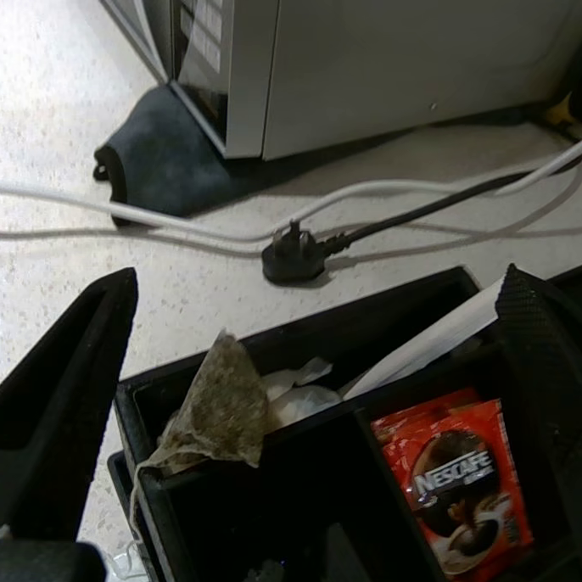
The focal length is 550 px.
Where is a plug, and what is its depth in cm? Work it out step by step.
Position in the image: (295, 255)
Edges: (269, 281), (315, 240)
Span in pixels = √((315 − 269)² + (281 − 240)²) = 62 px
Real span ≈ 3.9 cm
Depth = focal length × real span ÷ span in pixels = 550 × 3.9 ÷ 62 = 34.6 cm
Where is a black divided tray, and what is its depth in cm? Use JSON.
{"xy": [306, 480], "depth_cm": 22.1}
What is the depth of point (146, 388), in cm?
19.0
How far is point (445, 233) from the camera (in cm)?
40.8
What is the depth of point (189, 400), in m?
0.174
